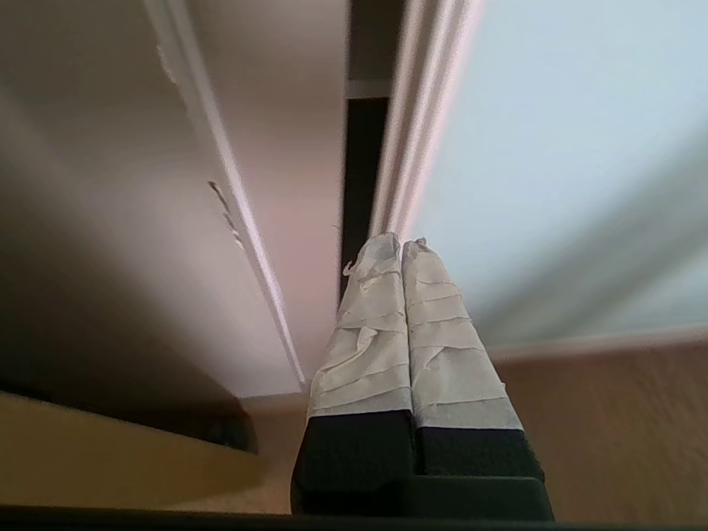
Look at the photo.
Question: Camera distance of the point at (544, 401)? Give it in m. Just the number.
Answer: 0.789

Question: What's the spatial distance between the point at (616, 451) and the point at (684, 506)? Give it in m. Just the number.
Answer: 0.118

Question: depth from camera for the point at (684, 506)
Give it in m. Just the number.
Answer: 0.732

Question: Camera distance of the point at (692, 234)? Give it in m. Just the number.
Answer: 0.414

Question: If you measured straight from the point at (544, 401) to the point at (692, 234) with a ruler, what would you get? Give it in m. Just the number.
Answer: 0.452

Question: Estimate the camera's range to the point at (435, 196). Give it in m. Just the number.
Answer: 0.310

Question: Which sits further from the lens, the point at (660, 206) or the point at (526, 344)?
Answer: point at (526, 344)

